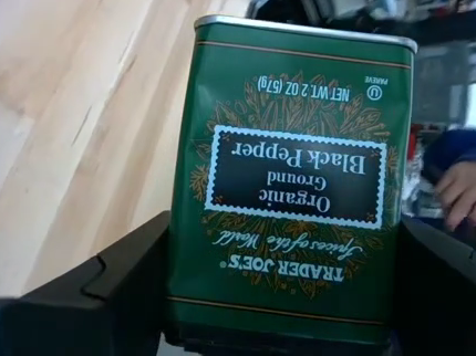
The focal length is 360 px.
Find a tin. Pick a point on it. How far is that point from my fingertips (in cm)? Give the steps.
Where the fingertips would meet: pixel (269, 222), depth: about 11.0 cm
Tin: pixel (296, 118), depth: about 8.7 cm
Forward = object depth - fingertip depth = 8.7 - 11.0 = -2.3 cm
Right of the fingertips: about 0.4 cm
Down from the fingertips: about -2.9 cm
Total distance = sqrt(forward^2 + right^2 + down^2) = sqrt((-2.3)^2 + 0.4^2 + (-2.9)^2) = 3.7 cm
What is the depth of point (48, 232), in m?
0.274
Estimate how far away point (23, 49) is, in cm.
25.4
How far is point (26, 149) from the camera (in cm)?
25.8
